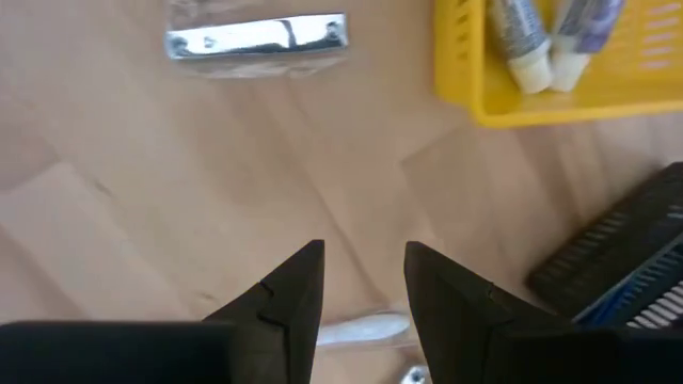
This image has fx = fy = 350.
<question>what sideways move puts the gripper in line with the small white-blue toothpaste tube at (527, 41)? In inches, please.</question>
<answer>right: 3.0 in</answer>
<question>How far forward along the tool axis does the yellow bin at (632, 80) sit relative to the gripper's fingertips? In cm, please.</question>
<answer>~11.0 cm</answer>
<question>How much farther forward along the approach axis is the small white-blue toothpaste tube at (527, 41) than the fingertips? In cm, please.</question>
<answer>~7.8 cm</answer>
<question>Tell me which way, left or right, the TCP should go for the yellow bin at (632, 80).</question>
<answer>right</answer>
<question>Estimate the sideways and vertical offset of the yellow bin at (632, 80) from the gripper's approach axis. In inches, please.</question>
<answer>right: 6.2 in; up: 1.9 in</answer>
